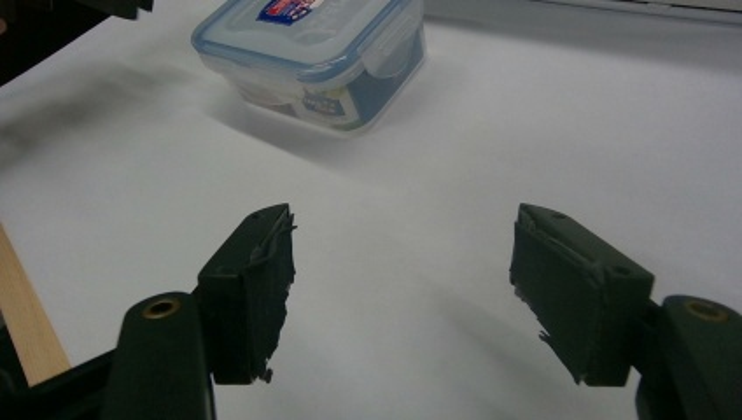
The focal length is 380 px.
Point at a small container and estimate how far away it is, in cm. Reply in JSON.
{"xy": [317, 58], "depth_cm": 17.3}
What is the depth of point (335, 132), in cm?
22.0
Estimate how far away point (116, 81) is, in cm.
33.2
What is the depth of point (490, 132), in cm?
18.9
